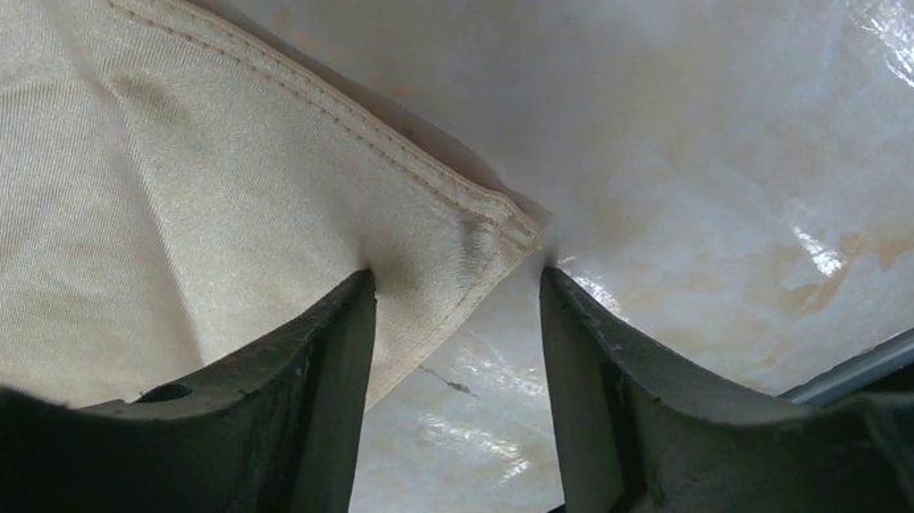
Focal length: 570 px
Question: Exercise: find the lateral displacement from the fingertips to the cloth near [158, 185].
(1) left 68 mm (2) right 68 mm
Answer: (1)

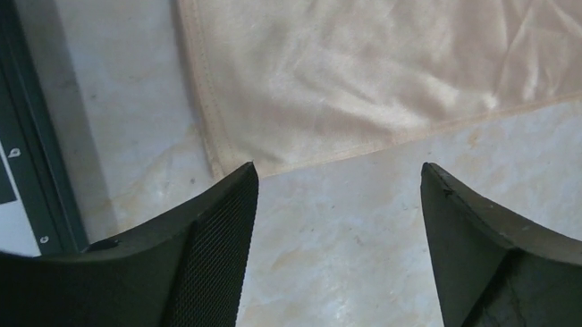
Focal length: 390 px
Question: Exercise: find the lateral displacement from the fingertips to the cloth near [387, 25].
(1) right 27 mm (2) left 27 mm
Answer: (1)

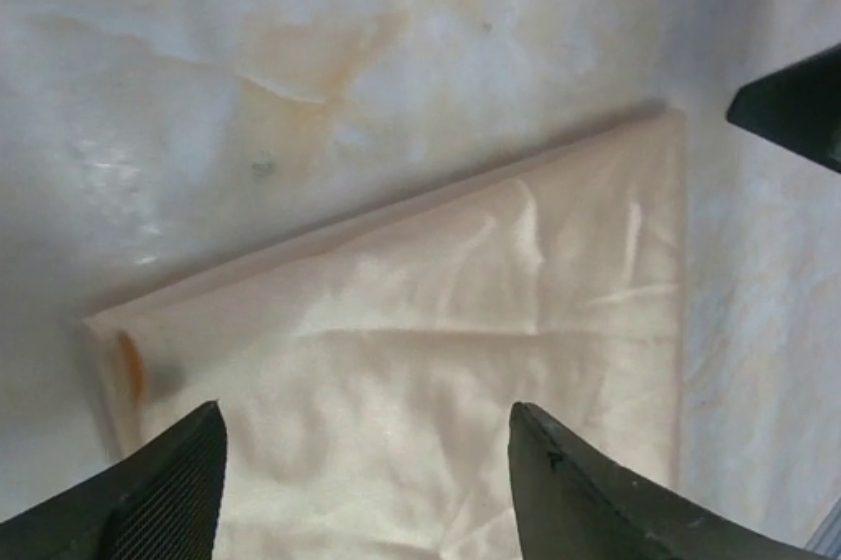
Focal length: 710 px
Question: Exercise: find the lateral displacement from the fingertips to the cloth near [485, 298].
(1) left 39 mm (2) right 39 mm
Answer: (2)

